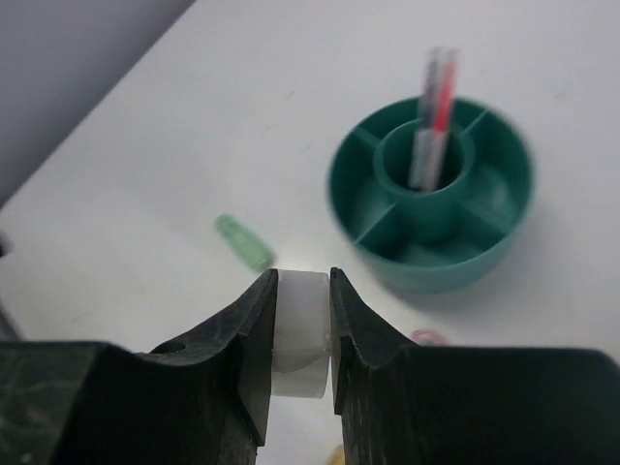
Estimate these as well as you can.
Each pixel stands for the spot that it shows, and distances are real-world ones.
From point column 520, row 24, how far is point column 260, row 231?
Estimated: 37.3 centimetres.

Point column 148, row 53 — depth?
The camera is 61.2 centimetres from point column 148, row 53.

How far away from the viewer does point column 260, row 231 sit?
Close to 41.1 centimetres.

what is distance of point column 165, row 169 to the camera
Roughly 49.1 centimetres from the viewpoint.

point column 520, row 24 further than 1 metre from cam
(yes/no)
No

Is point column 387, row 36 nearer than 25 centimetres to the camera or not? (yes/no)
No

